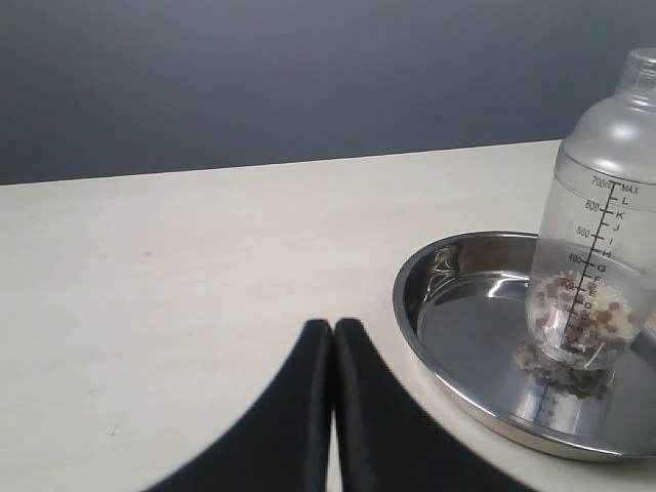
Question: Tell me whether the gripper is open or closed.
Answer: The gripper is closed.

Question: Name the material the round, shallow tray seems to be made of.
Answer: It seems to be made of shiny metal.

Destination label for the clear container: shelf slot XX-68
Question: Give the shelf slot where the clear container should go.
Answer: Shelf slot XX-68

Question: Less than 1 m from the camera: is that where the spot at x=328, y=245 is? Answer yes or no.
Answer: yes

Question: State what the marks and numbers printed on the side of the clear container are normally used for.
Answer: They are normally used to measure how much is inside.

Question: What's the depth to the dish at x=450, y=359?
Answer: roughly 0.389 m

